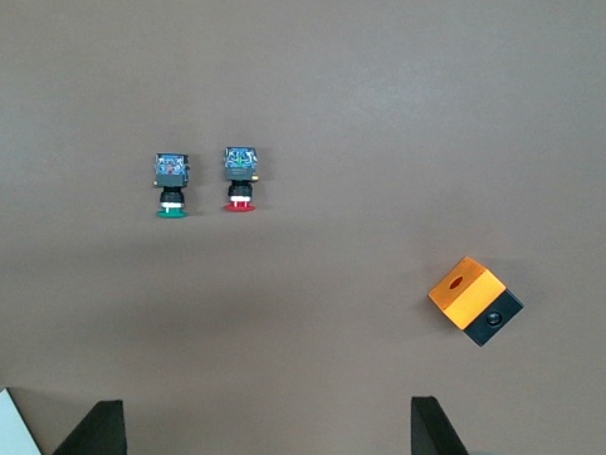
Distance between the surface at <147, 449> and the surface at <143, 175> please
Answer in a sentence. The segment joining the surface at <147, 449> and the surface at <143, 175> has a length of 38.9 centimetres.
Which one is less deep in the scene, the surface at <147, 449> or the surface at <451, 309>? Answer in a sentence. Of the surface at <147, 449> and the surface at <451, 309>, the lower depth value goes to the surface at <451, 309>.
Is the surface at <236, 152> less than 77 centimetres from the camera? Yes.
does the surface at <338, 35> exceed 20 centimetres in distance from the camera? Yes.
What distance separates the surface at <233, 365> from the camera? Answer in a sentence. From where the picture was taken, the surface at <233, 365> is about 66.6 centimetres away.
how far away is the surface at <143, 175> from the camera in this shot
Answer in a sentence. Seen from the camera, the surface at <143, 175> lies at a depth of 62.8 centimetres.
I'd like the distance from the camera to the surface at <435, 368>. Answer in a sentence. From the viewpoint of this photo, the surface at <435, 368> is 66.3 centimetres away.
